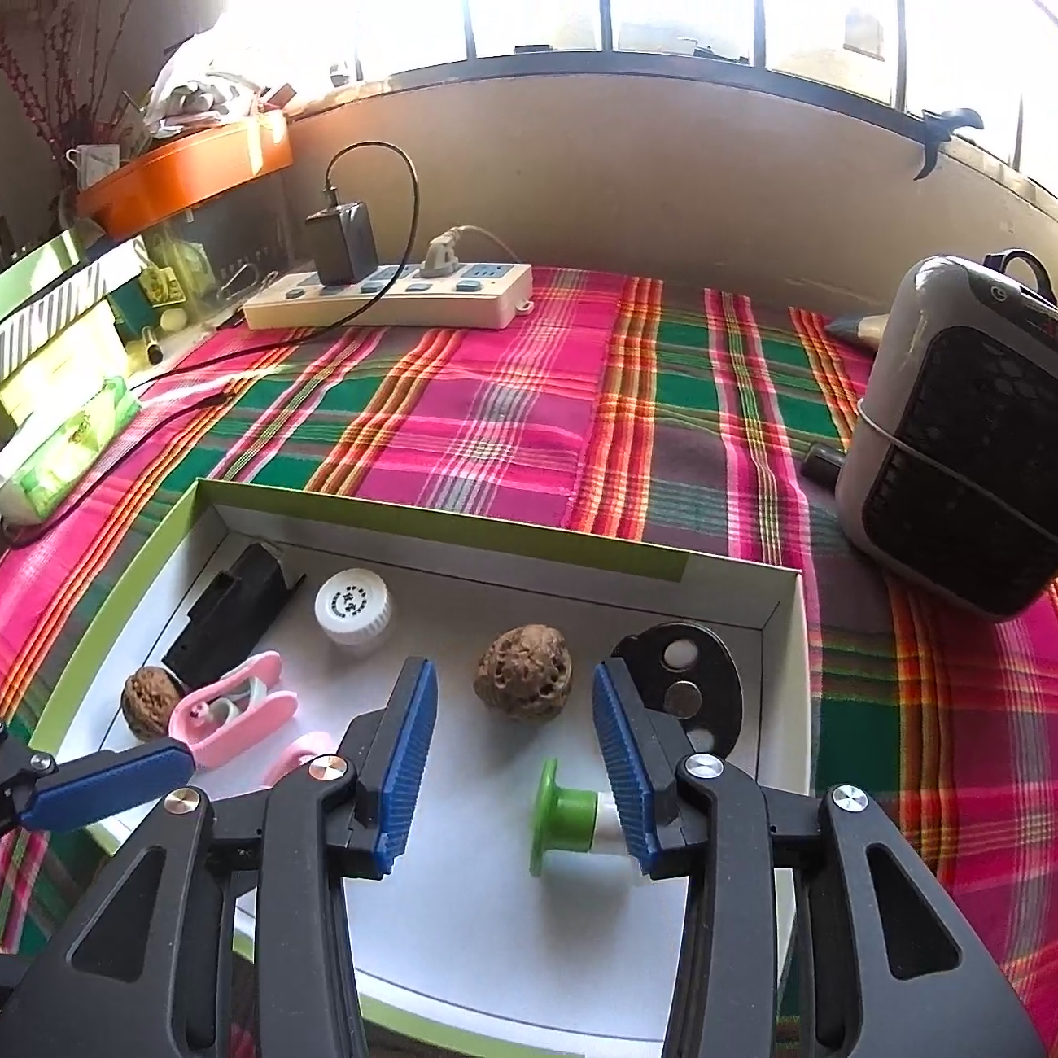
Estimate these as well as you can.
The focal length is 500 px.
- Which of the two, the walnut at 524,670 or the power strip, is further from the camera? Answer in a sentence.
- The power strip is further away.
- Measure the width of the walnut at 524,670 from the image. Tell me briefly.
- 1.0 inches or so.
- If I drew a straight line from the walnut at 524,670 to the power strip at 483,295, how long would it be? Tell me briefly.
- Straight line: 10.5 inches.
